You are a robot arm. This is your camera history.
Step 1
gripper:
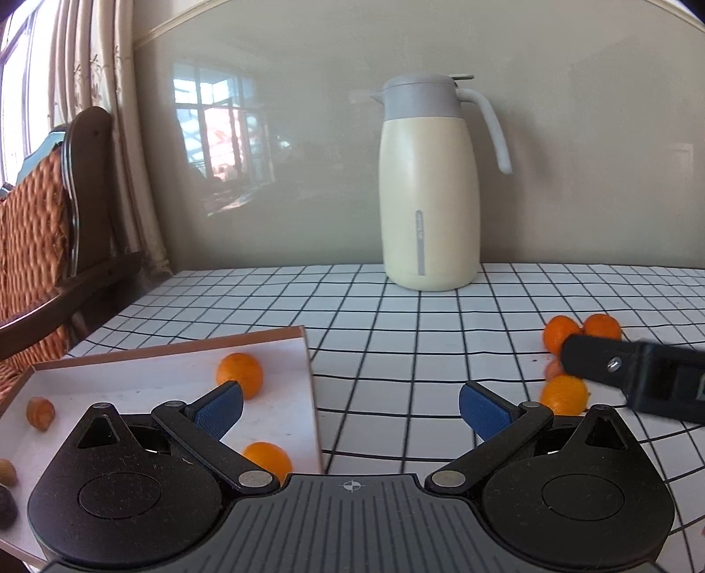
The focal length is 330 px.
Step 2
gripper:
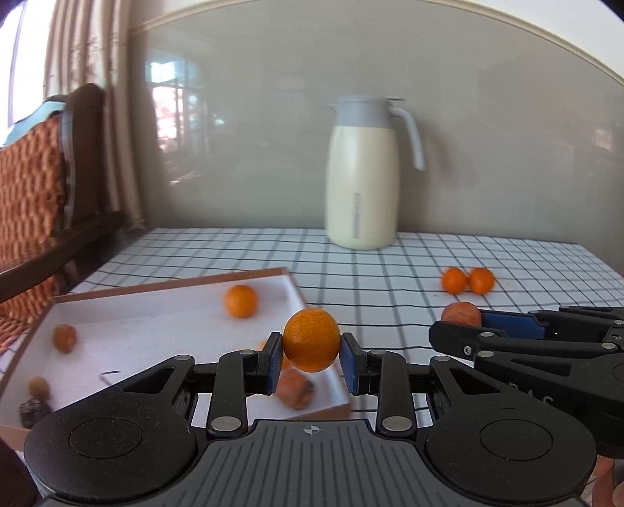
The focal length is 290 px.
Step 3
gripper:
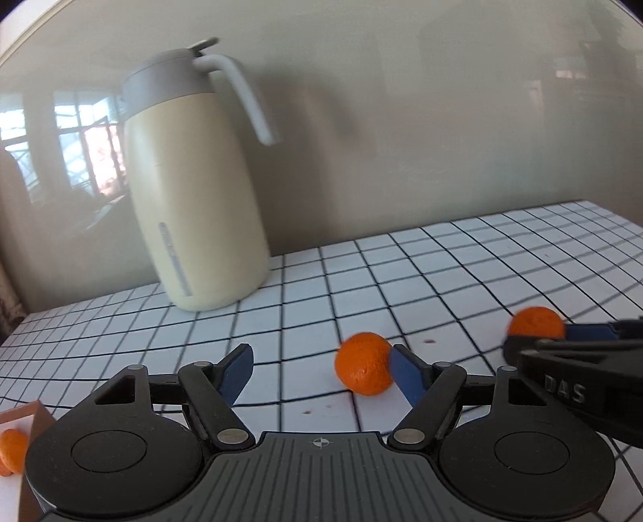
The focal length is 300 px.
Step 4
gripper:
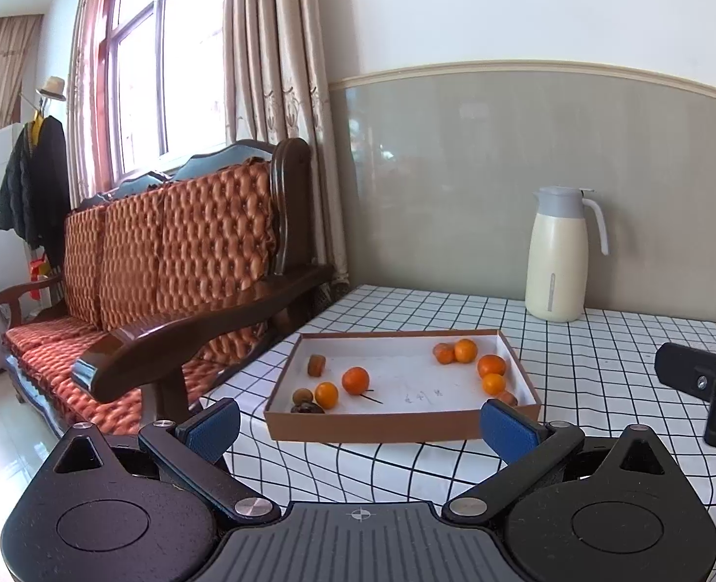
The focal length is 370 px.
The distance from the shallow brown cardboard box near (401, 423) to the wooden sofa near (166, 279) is 954 mm.
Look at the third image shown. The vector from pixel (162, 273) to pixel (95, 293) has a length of 284 mm.
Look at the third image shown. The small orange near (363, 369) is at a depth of 165 mm.
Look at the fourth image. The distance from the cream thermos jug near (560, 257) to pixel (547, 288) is 70 mm.
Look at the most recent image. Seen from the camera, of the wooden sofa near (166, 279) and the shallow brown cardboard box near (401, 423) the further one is the wooden sofa.
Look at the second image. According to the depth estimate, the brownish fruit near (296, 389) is 216 mm from the camera.
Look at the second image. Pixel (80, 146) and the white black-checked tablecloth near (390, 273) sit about 711 mm from each other.
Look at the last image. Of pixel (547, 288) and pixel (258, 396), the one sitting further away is pixel (547, 288).
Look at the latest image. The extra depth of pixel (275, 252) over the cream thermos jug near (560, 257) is 242 mm.
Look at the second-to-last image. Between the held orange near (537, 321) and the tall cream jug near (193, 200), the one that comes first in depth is the held orange.
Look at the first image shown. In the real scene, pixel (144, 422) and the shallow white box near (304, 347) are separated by 188 mm, point to point.
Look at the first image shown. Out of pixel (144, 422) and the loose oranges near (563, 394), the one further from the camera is the loose oranges near (563, 394).
